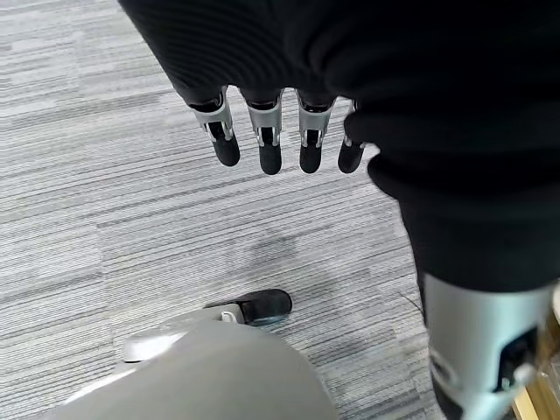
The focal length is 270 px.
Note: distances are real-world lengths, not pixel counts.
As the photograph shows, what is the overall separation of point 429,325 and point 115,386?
194mm

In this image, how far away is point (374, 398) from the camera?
518mm

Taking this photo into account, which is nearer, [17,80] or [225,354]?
[225,354]

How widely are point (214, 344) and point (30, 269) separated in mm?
529

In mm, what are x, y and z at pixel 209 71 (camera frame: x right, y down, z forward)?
(-23, -46, 81)

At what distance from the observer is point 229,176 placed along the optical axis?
1.987 feet

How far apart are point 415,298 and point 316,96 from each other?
1.811ft

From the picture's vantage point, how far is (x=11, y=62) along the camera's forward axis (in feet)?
2.06

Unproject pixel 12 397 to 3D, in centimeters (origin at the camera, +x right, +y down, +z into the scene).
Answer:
(-47.6, 30.0, 46.6)

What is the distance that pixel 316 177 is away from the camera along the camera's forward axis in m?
0.63

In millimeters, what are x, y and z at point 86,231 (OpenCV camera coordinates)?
(-399, 11, 547)

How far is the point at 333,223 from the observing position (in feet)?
1.97

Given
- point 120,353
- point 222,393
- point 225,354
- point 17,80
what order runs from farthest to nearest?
point 17,80 > point 120,353 > point 225,354 > point 222,393

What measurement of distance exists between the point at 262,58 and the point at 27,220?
69.2cm

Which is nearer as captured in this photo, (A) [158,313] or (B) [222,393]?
(B) [222,393]

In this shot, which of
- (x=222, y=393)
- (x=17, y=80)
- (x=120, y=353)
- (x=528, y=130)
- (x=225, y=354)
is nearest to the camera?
(x=528, y=130)

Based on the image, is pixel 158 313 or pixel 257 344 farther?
pixel 158 313

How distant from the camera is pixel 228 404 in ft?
0.53

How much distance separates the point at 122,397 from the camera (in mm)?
163

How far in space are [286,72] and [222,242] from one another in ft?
1.68

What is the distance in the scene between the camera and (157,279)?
53.6cm

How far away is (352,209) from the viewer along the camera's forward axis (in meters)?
0.61

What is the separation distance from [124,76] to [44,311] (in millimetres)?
534
